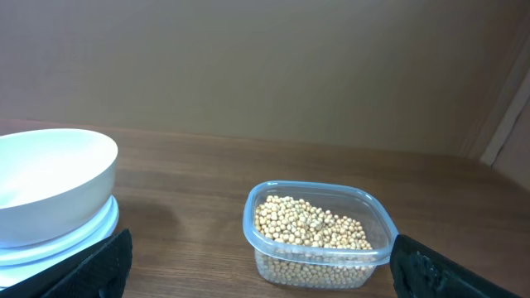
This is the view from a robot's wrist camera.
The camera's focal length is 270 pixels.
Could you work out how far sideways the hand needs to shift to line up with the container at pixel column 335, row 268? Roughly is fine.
right: 7 centimetres

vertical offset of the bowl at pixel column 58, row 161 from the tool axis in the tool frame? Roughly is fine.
down: 9 centimetres

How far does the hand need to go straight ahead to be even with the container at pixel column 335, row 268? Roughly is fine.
approximately 12 centimetres

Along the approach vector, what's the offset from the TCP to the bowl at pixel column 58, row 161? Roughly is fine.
approximately 24 centimetres

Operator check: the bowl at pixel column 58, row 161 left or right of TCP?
left

